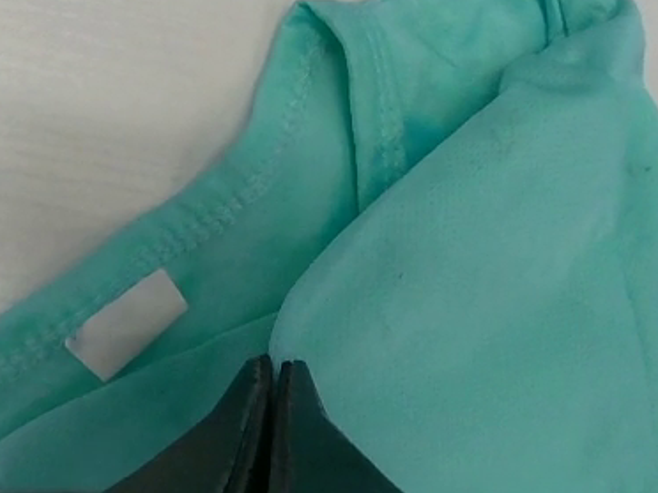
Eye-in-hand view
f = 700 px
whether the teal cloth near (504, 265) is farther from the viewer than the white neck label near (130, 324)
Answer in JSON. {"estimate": true}
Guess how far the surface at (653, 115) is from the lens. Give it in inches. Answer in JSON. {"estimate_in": 8.2}
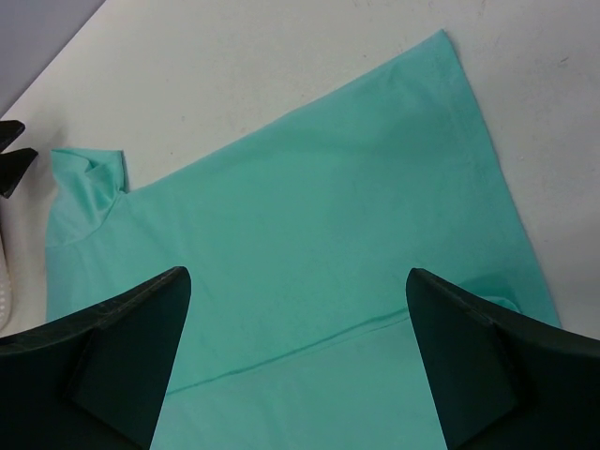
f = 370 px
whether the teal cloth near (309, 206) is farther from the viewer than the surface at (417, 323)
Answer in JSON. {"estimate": true}
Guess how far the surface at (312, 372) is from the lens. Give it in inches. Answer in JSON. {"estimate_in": 11.7}
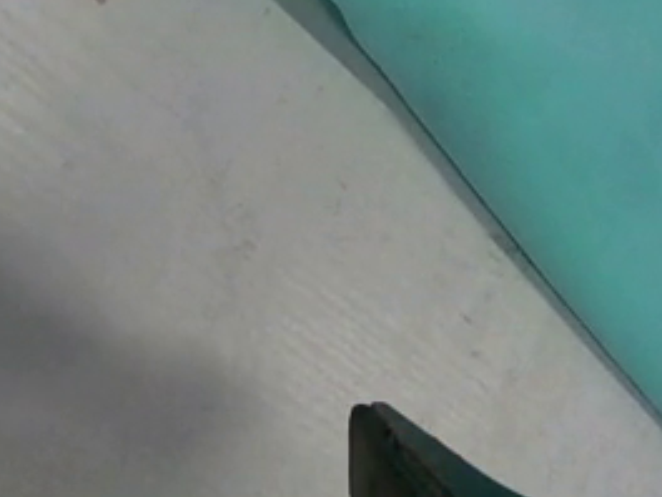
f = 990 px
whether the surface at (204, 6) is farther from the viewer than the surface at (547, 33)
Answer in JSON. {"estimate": false}
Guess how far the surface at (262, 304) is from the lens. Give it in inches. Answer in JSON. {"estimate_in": 7.3}
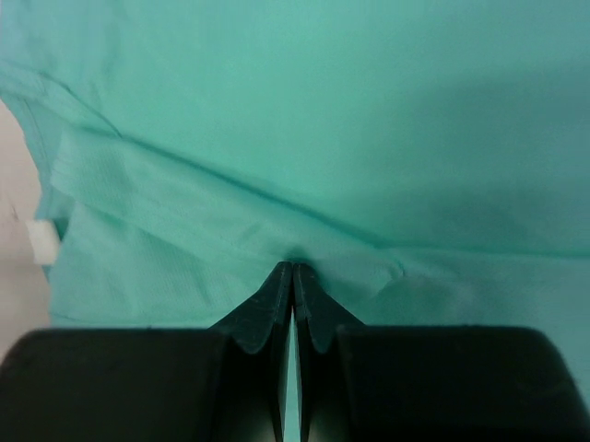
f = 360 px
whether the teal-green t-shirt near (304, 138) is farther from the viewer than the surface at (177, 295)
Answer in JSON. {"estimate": false}
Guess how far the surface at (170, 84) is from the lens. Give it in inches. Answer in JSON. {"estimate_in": 6.7}
